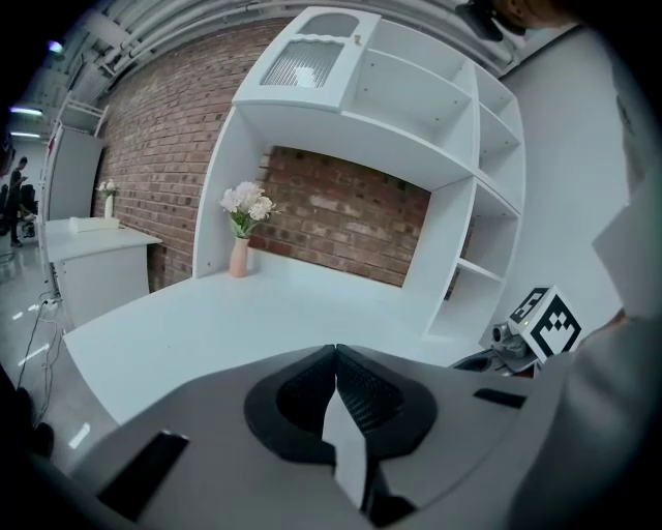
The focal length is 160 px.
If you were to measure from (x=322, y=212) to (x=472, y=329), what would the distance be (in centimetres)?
76.9

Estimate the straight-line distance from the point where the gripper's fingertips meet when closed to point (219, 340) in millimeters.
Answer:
242

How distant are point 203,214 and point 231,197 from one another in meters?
0.09

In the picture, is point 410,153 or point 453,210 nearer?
point 410,153

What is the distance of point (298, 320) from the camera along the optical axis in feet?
1.17

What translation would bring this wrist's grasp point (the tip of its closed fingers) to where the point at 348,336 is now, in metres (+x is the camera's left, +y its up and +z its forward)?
(-0.024, -0.110, 0.236)

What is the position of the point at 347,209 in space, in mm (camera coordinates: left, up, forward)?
(-53, 240, 632)

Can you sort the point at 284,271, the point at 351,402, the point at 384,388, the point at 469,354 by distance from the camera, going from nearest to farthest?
1. the point at 384,388
2. the point at 351,402
3. the point at 469,354
4. the point at 284,271

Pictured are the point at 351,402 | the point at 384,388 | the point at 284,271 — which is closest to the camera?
the point at 384,388

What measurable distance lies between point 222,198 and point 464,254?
977mm

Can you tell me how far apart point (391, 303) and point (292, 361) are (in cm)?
62.1

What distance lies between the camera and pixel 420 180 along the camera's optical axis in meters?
0.50

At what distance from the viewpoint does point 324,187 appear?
61.1 cm

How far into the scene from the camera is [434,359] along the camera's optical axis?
12.46 inches

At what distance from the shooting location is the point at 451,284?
663 millimetres

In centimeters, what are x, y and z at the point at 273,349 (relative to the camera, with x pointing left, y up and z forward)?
(10.7, -14.5, 24.7)

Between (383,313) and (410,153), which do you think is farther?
(383,313)

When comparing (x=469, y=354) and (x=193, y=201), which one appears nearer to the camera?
(x=469, y=354)

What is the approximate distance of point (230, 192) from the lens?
350 mm

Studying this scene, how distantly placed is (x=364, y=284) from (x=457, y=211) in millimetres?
413

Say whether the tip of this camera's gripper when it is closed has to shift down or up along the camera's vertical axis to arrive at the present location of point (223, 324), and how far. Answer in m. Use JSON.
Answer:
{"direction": "down", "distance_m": 0.058}

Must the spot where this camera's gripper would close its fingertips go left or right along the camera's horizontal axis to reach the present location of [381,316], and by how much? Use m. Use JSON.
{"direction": "right", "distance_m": 0.149}

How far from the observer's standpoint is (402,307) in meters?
0.58

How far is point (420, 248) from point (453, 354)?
1.247 feet

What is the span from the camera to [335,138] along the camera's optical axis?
396 mm

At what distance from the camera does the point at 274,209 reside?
624 millimetres

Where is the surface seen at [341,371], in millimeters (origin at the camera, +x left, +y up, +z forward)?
(-5, -71, 95)
